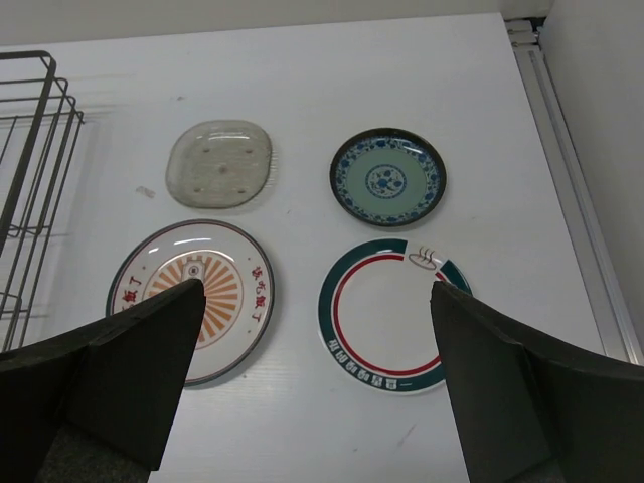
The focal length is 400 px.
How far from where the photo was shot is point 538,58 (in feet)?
2.095

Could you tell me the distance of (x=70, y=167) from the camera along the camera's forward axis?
566mm

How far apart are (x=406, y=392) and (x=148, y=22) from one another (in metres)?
0.690

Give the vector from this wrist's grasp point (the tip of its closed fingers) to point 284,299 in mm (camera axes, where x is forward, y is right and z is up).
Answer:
(325, -50, -54)

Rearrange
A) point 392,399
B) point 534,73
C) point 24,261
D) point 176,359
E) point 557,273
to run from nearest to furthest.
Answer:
point 176,359, point 392,399, point 557,273, point 24,261, point 534,73

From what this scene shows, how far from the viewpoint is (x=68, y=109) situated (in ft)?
1.998

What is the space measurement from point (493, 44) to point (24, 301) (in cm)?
76.4

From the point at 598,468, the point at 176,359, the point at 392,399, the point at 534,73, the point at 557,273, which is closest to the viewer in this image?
the point at 598,468

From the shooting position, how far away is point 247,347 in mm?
451

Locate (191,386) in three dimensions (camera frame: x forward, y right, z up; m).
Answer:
(0.439, -0.156, -0.166)

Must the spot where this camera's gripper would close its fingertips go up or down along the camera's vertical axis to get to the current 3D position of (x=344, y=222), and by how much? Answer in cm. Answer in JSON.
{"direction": "up", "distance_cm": 3.9}

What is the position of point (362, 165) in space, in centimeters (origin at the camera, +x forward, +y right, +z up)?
(54.0, 4.3, 10.0)

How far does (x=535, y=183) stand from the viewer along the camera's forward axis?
0.522 m

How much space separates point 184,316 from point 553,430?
10.8 cm

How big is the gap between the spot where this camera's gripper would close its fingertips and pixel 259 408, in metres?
0.331

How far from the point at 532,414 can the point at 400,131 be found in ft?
1.674

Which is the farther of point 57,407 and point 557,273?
point 557,273

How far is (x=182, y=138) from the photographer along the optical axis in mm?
569

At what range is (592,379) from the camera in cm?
5.8

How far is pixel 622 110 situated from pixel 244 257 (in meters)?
0.511

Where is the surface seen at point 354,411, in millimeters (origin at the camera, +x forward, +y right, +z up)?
(422, 25, -185)

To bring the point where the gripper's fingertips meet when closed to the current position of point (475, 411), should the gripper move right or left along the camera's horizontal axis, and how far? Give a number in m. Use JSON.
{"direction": "right", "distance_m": 0.044}

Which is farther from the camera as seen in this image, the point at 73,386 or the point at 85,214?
the point at 85,214

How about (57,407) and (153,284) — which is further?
(153,284)

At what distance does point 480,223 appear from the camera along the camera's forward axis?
502mm

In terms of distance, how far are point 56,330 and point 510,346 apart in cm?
54.3

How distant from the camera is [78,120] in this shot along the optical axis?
23.63 inches
